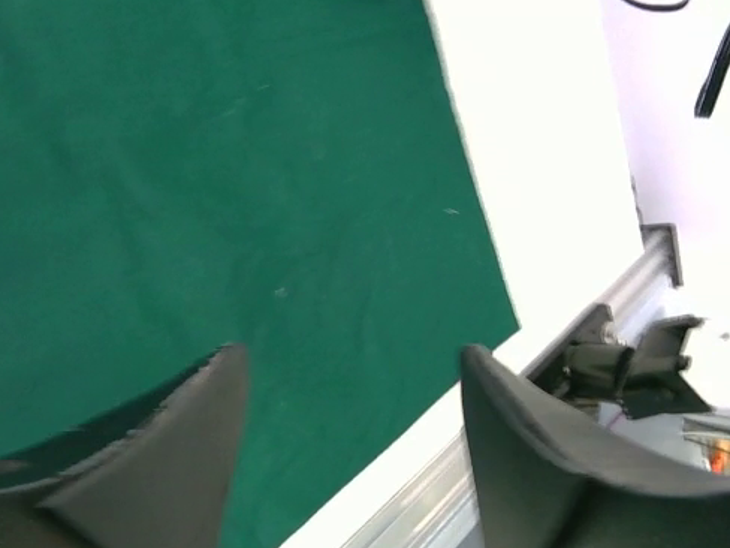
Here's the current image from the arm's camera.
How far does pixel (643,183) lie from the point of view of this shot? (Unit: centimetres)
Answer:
81.3 cm
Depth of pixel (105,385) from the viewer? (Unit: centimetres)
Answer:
31.5 cm
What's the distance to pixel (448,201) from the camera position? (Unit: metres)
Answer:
0.501 m
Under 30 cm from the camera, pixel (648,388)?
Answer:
no
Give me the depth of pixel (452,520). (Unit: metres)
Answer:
0.505 m
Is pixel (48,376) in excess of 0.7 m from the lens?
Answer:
no
